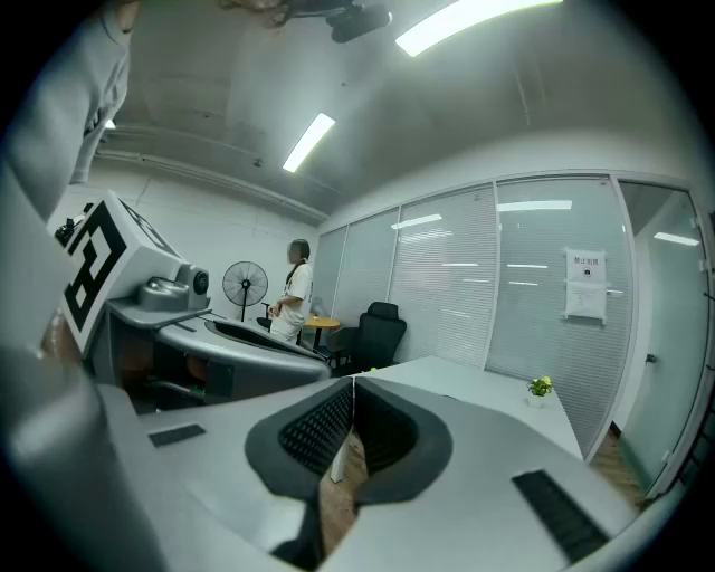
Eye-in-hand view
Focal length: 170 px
Along the viewing direction, how far away is the spot at (346, 190), in m?
Answer: approximately 2.83 m
Along the viewing direction, how far away is the spot at (251, 178), in m?
Answer: approximately 2.54 m
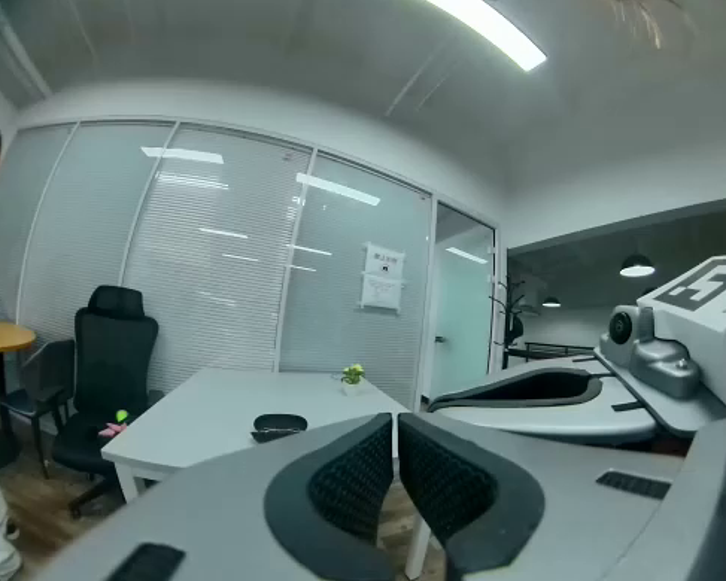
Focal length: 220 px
Along the viewing direction, how far away is the spot at (464, 172), in m?
Answer: approximately 2.07 m
Along the viewing direction, how far away is the spot at (279, 230), in m?
Answer: approximately 1.42 m
